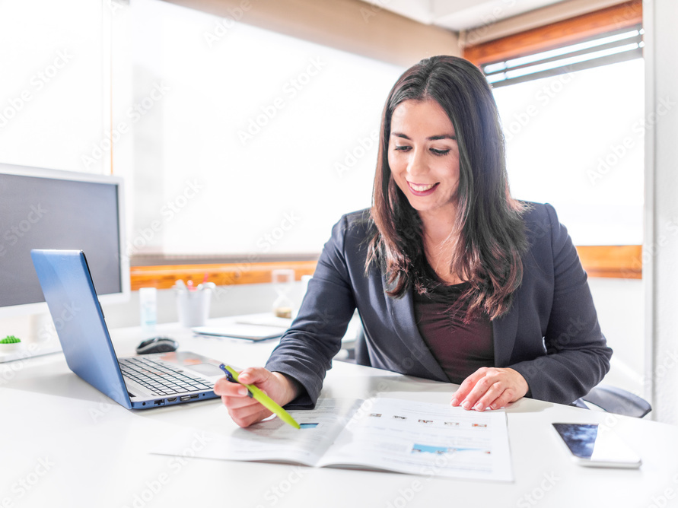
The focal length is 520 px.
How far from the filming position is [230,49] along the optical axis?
2182mm

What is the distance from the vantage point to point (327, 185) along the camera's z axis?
8.52 feet

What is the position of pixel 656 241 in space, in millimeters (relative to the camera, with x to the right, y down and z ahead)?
(1208, -48, 2022)

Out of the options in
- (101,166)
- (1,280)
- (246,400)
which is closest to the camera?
(246,400)

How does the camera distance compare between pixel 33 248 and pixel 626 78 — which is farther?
pixel 626 78

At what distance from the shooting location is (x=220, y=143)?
215 cm

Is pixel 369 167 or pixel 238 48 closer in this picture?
pixel 238 48

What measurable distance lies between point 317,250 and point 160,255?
80 centimetres

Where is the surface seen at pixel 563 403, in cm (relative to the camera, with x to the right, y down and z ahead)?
(46, 31, 108)

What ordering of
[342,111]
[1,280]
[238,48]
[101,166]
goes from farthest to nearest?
[342,111], [238,48], [101,166], [1,280]

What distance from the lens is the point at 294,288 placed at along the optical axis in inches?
95.1

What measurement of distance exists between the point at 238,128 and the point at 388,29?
109 centimetres

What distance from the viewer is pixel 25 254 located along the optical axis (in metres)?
1.29

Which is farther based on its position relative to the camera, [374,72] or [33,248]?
[374,72]

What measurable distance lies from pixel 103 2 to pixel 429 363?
169 cm

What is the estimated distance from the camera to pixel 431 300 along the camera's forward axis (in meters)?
1.26

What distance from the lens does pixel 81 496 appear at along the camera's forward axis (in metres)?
0.58

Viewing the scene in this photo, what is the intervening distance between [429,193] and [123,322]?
3.94 ft

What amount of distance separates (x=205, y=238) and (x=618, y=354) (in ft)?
6.14

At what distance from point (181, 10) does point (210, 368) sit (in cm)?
152

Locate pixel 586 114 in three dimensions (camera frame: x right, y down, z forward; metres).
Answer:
(1.15, -0.65, 2.46)

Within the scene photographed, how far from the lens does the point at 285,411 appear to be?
33.9 inches

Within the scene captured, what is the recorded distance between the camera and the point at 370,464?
651 mm
